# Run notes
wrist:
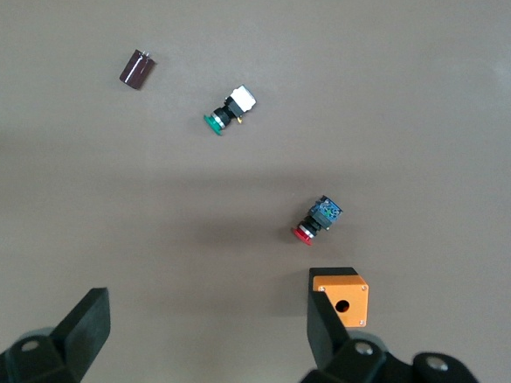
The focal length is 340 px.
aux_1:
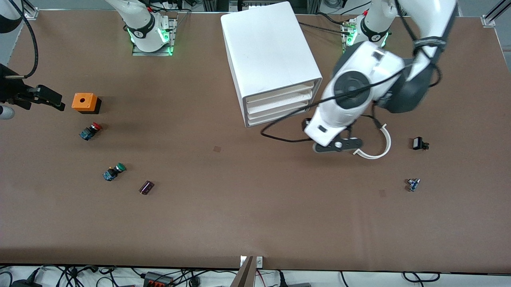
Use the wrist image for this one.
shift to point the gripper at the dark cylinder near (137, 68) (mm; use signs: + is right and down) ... -127, -175
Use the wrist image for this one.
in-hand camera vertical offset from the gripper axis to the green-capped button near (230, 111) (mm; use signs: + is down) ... -113
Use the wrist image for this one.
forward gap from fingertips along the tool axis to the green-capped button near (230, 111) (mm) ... 359
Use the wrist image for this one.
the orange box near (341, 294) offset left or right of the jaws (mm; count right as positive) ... +178
